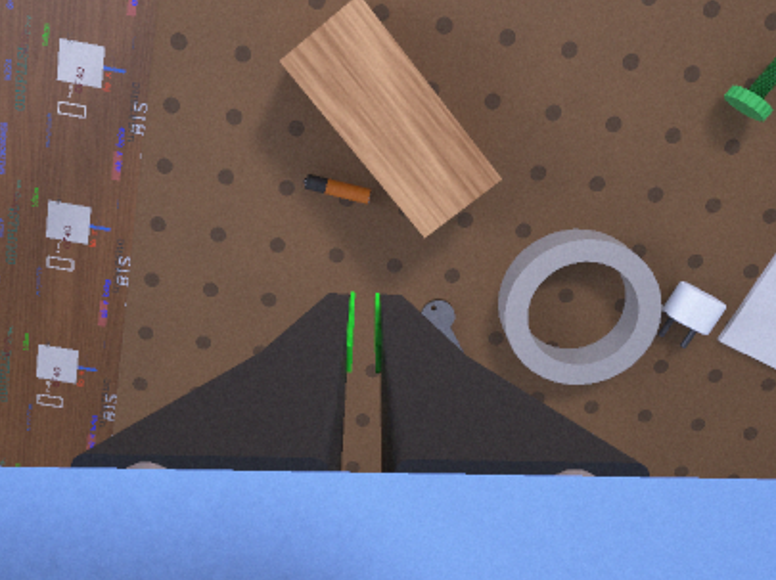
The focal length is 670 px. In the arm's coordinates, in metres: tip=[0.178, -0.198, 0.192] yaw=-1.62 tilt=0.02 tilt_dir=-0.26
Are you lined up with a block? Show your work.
Block: at (389, 117)
Where the gripper would land: (366, 125)
Error right in the picture ≈ 0.014 m
Error up in the picture ≈ 0.005 m
Picture right, in the arm's axes = (cos(yaw), sin(yaw)) = (cos(-1.62), sin(-1.62)) = (-0.049, -0.999)
Picture up, in the arm's axes = (-sin(yaw), cos(yaw)) = (0.999, -0.049)
Move = error right × picture right + error up × picture up = 0.014 × (-0.049, -0.999) + 0.005 × (0.999, -0.049) = (0.004, -0.014) m
Target = tip + move = (0.178, -0.198) + (0.004, -0.014) = (0.182, -0.212) m
Distance to move = √(0.004² + (-0.014)²) = 0.015 m
Lined up (within 0.02 m)? 0.015 < 0.02, so yes
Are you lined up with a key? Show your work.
Key: at (441, 318)
Where the gripper would land: (366, 125)
Error right in the picture ≈ 0.056 m
Error up in the picture ≈ -0.145 m
Picture right, in the arm's axes = (cos(yaw), sin(yaw)) = (cos(-1.62), sin(-1.62)) = (-0.049, -0.999)
Picture up, in the arm's axes = (-sin(yaw), cos(yaw)) = (0.999, -0.049)
Move = error right × picture right + error up × picture up = 0.056 × (-0.049, -0.999) + (-0.145) × (0.999, -0.049) = (-0.148, -0.049) m
Target = tip + move = (0.178, -0.198) + (-0.148, -0.049) = (0.030, -0.247) m
Distance to move = √((-0.148)² + (-0.049)²) = 0.156 m
Lined up (within 0.02 m)? 0.156 ≥ 0.02, so no
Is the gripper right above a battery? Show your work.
Battery: at (338, 188)
Where the gripper would land: (366, 125)
Error right in the picture ≈ -0.019 m
Error up in the picture ≈ -0.049 m
Picture right, in the arm's axes = (cos(yaw), sin(yaw)) = (cos(-1.62), sin(-1.62)) = (-0.049, -0.999)
Picture up, in the arm's axes = (-sin(yaw), cos(yaw)) = (0.999, -0.049)
Move = error right × picture right + error up × picture up = -0.019 × (-0.049, -0.999) + (-0.049) × (0.999, -0.049) = (-0.048, 0.021) m
Target = tip + move = (0.178, -0.198) + (-0.048, 0.021) = (0.130, -0.177) m
Distance to move = √((-0.048)² + 0.021²) = 0.052 m
Lined up (within 0.02 m)? 0.052 ≥ 0.02, so no
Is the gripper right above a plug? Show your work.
Plug: at (692, 311)
Where the gripper would land: (366, 125)
Error right in the picture ≈ 0.225 m
Error up in the picture ≈ -0.128 m
Picture right, in the arm's axes = (cos(yaw), sin(yaw)) = (cos(-1.62), sin(-1.62)) = (-0.049, -0.999)
Picture up, in the arm's axes = (-sin(yaw), cos(yaw)) = (0.999, -0.049)
Move = error right × picture right + error up × picture up = 0.225 × (-0.049, -0.999) + (-0.128) × (0.999, -0.049) = (-0.139, -0.219) m
Target = tip + move = (0.178, -0.198) + (-0.139, -0.219) = (0.039, -0.417) m
Distance to move = √((-0.139)² + (-0.219)²) = 0.259 m
Lined up (within 0.02 m)? 0.259 ≥ 0.02, so no
